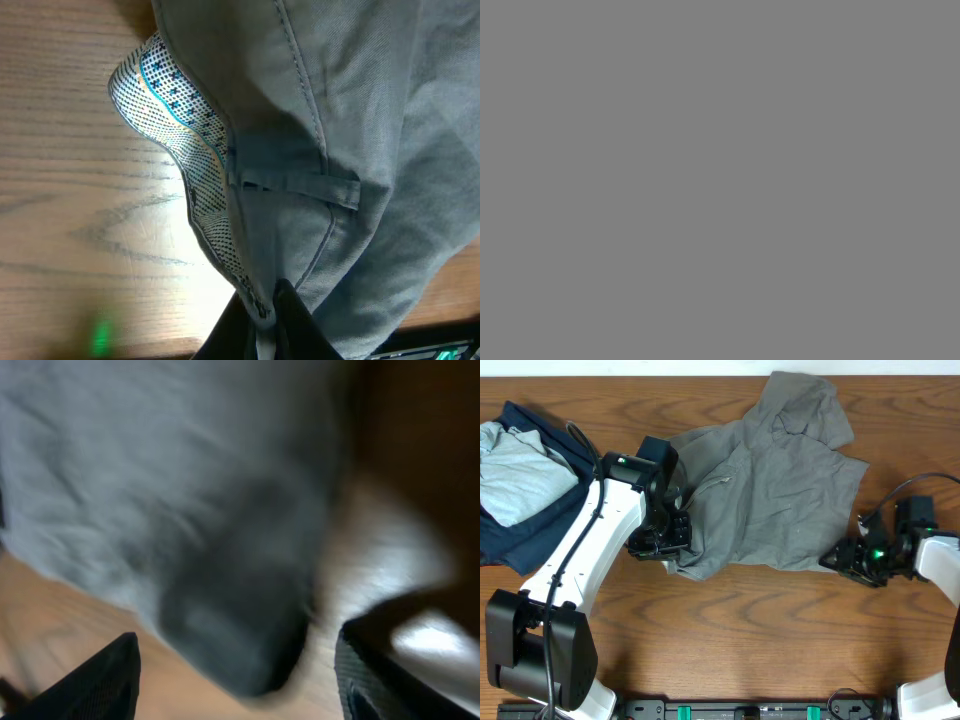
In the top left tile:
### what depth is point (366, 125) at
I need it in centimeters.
19.1 centimeters

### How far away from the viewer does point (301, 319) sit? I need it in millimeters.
68 millimeters

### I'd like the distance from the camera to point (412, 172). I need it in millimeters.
221 millimeters

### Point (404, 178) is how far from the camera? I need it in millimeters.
222 millimeters

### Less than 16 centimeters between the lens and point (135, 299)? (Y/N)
N

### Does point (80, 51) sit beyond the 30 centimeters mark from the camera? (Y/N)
N

